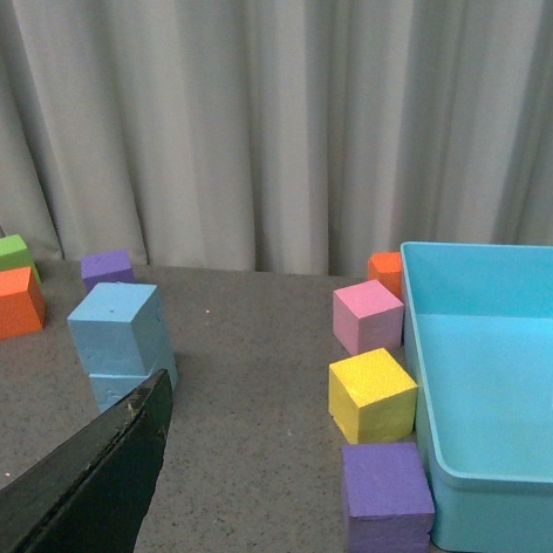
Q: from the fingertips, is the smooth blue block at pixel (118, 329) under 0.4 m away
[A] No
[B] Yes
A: [B]
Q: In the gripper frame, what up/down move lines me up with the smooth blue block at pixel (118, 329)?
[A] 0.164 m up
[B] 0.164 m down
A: [B]
